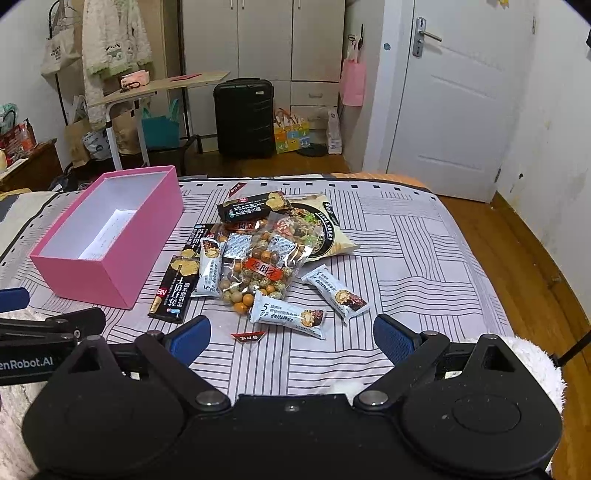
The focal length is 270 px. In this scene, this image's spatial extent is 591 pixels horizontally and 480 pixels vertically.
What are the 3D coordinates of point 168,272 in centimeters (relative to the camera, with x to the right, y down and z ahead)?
(-18.9, 2.4, 40.0)

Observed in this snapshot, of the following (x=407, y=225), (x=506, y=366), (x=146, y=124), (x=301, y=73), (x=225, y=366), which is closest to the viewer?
(x=506, y=366)

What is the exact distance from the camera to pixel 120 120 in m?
1.272

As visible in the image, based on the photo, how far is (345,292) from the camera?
37.0 cm

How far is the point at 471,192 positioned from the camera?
4.820ft

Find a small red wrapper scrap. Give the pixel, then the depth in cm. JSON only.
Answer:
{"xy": [248, 337], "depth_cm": 34.1}

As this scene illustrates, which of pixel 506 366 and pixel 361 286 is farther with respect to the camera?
pixel 361 286

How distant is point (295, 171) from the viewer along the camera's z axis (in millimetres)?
1625

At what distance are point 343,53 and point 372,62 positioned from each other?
0.548 meters

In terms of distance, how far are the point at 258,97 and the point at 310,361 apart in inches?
61.07

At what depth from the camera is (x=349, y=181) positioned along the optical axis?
65.3 cm

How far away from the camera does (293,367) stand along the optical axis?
12.58 inches

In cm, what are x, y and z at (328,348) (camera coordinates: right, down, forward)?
(4.9, 11.8, 33.9)

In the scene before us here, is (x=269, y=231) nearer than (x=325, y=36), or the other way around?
(x=269, y=231)

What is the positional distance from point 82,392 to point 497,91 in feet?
5.943

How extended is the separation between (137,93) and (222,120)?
724 mm

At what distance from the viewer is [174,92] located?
150.2cm

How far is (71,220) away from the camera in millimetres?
415
